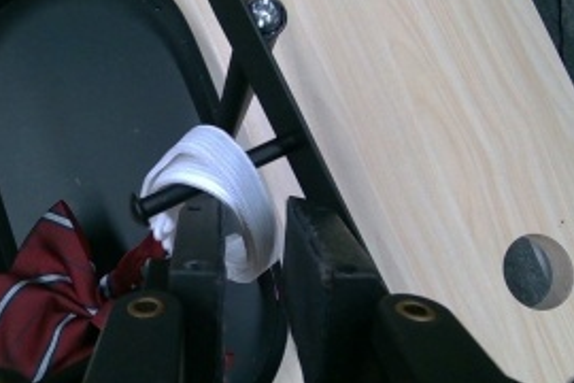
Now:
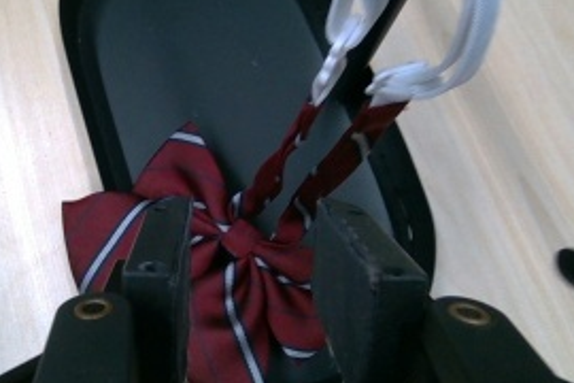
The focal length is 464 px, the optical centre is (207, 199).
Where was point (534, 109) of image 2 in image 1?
[392, 172]
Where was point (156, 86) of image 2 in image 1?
[39, 153]
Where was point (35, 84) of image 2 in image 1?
out of view
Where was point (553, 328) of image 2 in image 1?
hidden
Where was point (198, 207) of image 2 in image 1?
[75, 283]
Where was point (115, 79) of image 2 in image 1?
out of view
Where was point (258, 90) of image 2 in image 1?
[139, 157]
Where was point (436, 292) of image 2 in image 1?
hidden
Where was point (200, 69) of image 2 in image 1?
[83, 135]
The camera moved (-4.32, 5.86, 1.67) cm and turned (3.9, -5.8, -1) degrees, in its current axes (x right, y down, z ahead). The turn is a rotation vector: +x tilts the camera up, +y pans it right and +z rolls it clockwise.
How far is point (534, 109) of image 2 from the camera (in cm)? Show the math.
Match in image 1: (392, 172)
Lens distortion: small
Corrected for the turn = (392, 172) rotated by (-3.9, 5.8, 1) degrees = (449, 207)
Parallax in y = 207 - 109 = 98 px
Pixels from centre = 207 - 199 = 8 px
Depth = (focal length × move down - pixels from centre × move ahead) / parallax = (464 × 5.86 - 8 × 1.67) / 98 = (2719.04 - 13.36) / 98 = 2705.68 / 98 = 27.6 cm
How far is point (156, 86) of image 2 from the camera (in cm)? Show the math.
Match in image 1: (39, 153)
Lens distortion: small
Corrected for the turn = (39, 153) rotated by (-3.9, 5.8, 1) degrees = (92, 183)
Parallax in y = 183 - 86 = 97 px
Pixels from centre = 183 - 199 = -16 px
Depth = (focal length × move down - pixels from centre × move ahead) / parallax = (464 × 5.86 - (-16) × 1.67) / 97 = (2719.04 - (-26.72)) / 97 = 2745.76 / 97 = 28.3 cm
